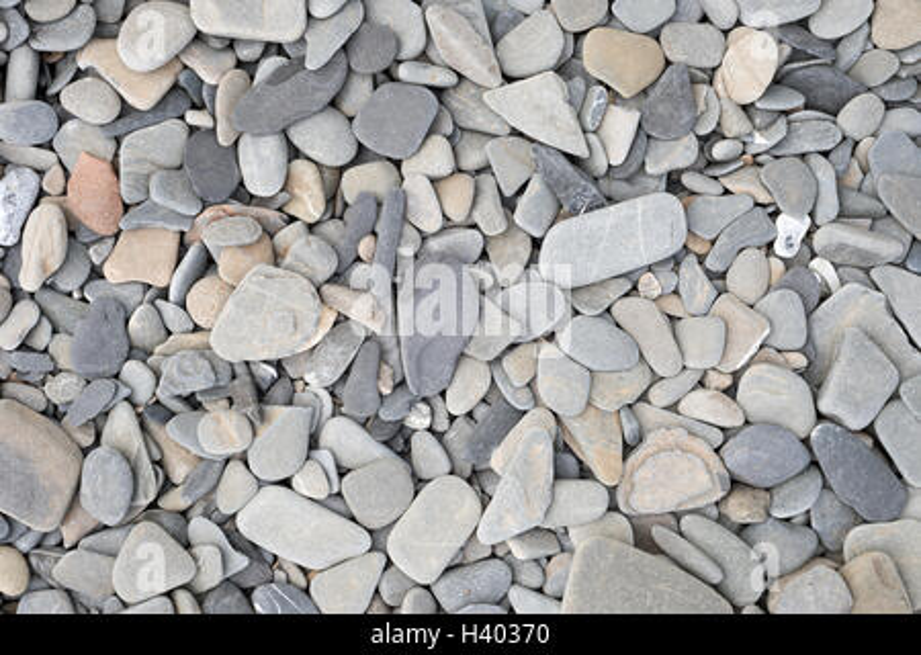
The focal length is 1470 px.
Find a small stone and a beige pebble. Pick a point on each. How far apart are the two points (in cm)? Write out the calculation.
Small stone: pixel (633, 584), depth ≈ 62.0 cm
Beige pebble: pixel (41, 246), depth ≈ 64.6 cm
Gap in the image plane ≈ 29.5 cm
Depth gap = 64.6 − 62.0 = 2.6 cm
Straight-line distance = √(gap in the image plane² + depth gap²) = √(29.5² + 2.6²) = 29.6 cm
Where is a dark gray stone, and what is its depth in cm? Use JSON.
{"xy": [289, 95], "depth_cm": 64.6}
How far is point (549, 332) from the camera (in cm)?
65.4
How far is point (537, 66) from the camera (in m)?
0.66
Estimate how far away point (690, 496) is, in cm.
63.8
